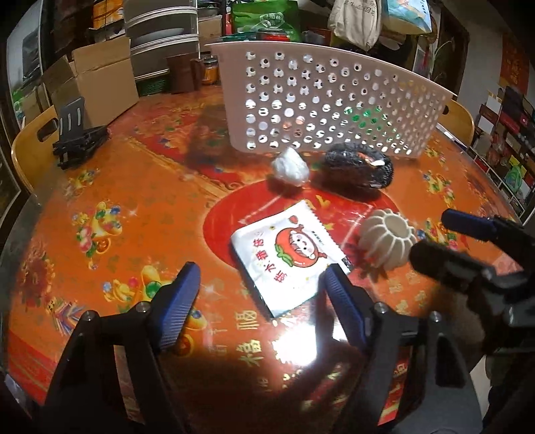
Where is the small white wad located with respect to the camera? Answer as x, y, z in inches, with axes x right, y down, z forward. (0.9, -1.5, 6.7)
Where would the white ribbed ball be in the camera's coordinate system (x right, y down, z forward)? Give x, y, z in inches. (3.1, 0.7, 4.3)
